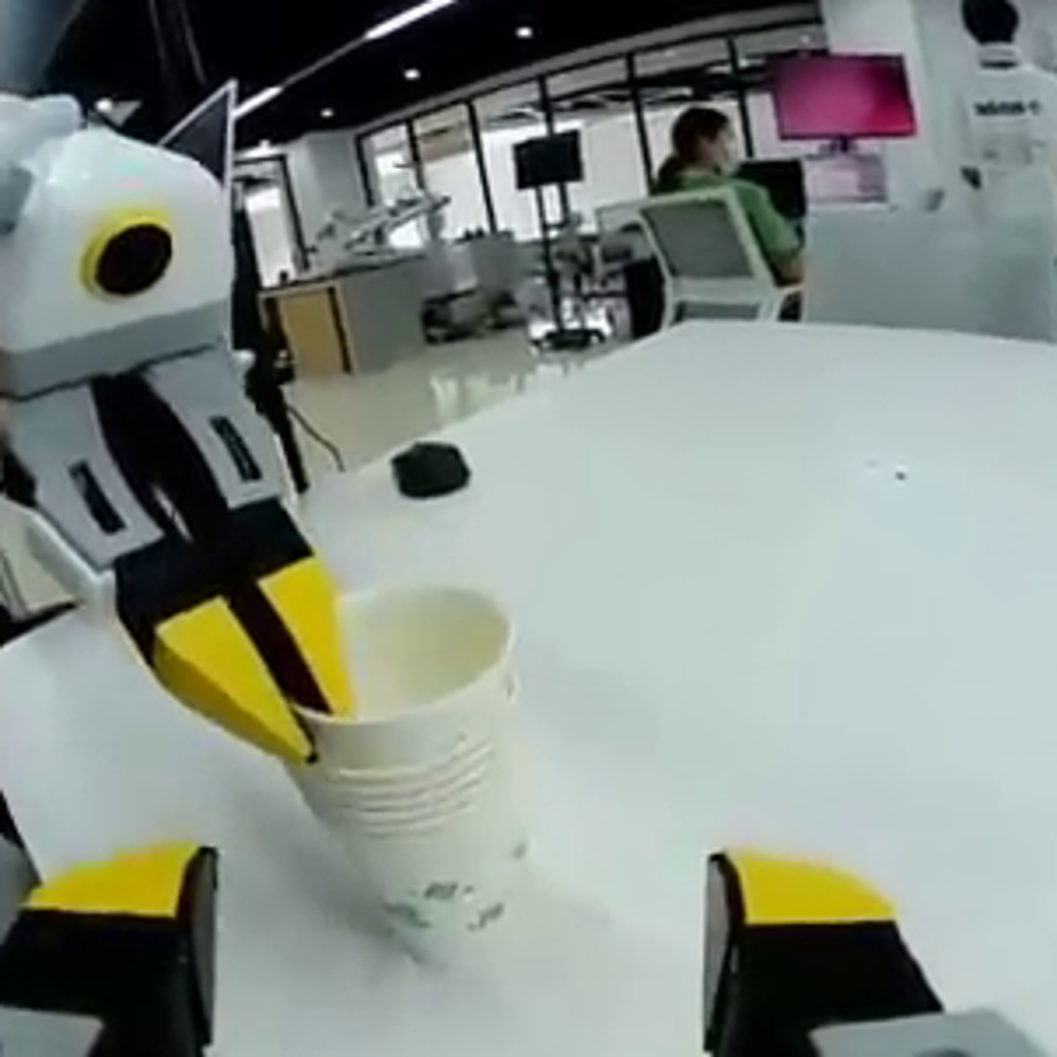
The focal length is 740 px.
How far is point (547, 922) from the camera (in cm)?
24.2
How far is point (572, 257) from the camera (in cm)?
506.1
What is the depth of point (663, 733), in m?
0.328
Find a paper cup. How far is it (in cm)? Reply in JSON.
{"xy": [407, 782], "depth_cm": 18.4}
